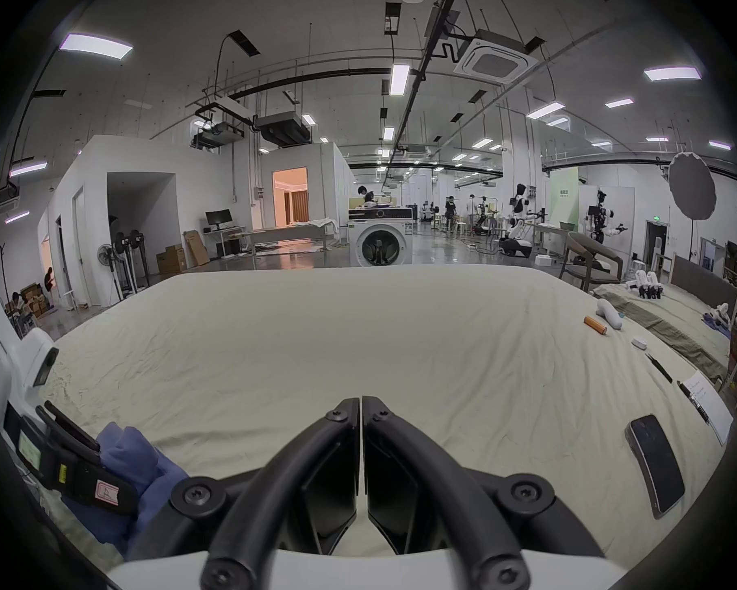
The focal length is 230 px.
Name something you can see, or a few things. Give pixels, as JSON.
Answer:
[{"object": "orange cylinder", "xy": [595, 324]}, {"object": "dark phone", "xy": [653, 463]}]

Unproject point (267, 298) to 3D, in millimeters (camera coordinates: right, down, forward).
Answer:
(-308, 10, 662)

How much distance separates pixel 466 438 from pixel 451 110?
9.832m

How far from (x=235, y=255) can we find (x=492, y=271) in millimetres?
6097

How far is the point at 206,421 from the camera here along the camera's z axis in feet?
0.755

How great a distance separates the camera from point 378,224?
6.636ft

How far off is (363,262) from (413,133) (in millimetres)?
7492

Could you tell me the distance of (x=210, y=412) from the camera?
0.246 metres

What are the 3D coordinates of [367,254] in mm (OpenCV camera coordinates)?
(-9, -384, 2179)

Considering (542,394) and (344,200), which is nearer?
(542,394)

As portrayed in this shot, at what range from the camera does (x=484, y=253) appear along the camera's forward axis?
4.504 meters

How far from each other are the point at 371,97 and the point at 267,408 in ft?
29.587

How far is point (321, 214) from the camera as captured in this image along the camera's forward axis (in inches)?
262.79

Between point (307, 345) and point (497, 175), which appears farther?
point (497, 175)

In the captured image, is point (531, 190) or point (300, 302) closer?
point (300, 302)

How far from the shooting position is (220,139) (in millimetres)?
4491

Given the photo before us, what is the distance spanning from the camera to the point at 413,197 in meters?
7.239

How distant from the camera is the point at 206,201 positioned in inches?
190.10
